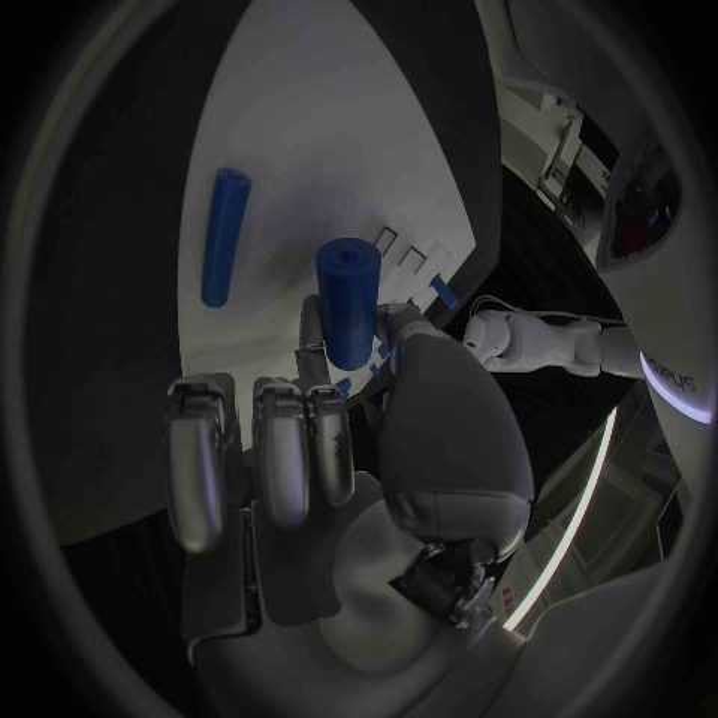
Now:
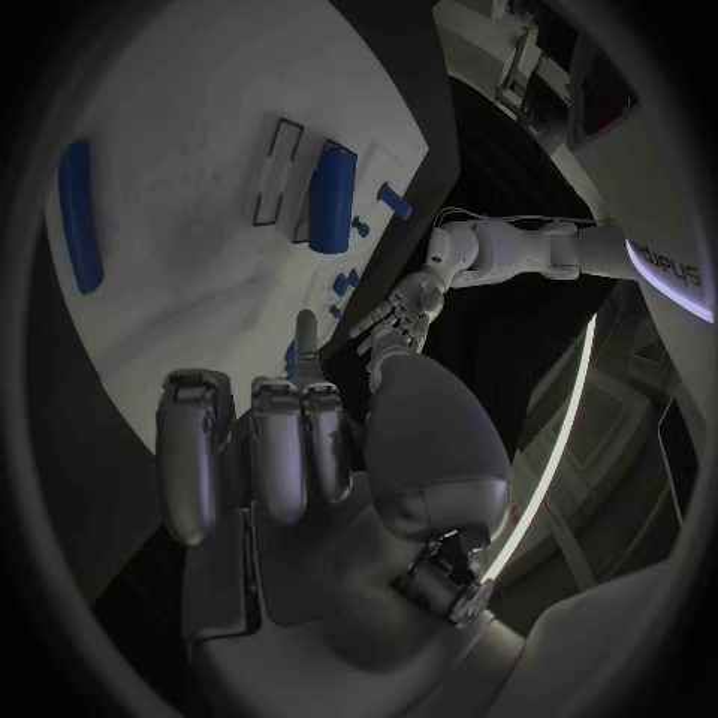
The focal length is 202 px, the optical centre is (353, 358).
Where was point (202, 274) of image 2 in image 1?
[293, 319]
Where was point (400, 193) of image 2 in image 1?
[446, 281]
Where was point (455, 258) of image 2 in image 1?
[488, 345]
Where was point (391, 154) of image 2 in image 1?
[446, 251]
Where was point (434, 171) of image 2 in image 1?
[477, 262]
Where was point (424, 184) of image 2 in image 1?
[467, 273]
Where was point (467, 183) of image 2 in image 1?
[503, 267]
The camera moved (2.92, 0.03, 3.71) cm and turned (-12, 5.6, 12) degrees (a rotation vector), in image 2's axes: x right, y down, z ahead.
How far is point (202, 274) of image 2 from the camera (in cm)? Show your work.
Same point in image 1: (293, 319)
Lens distortion: too large to triangulate
Depth ≈ 10.8 cm
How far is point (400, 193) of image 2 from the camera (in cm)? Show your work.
Same point in image 1: (446, 281)
Lens distortion: too large to triangulate
Depth ≈ 27.1 cm
